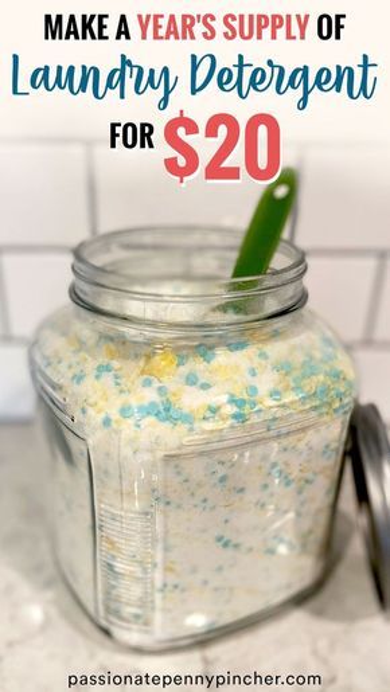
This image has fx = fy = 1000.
Does the glass jar at pixel (188, 433) have a width larger than 250mm? Write 1 for yes and 0 for no.

0

Which has the larger depth value, the white subway tile at pixel (164, 194) or the plastic spoon at pixel (266, 226)? Tell me briefly.

The farther one is the white subway tile.

Any idea how far the white subway tile at pixel (164, 194) is from the plastic spoon at pixel (266, 226)? Tell me briefly.

Estimated: 144mm.

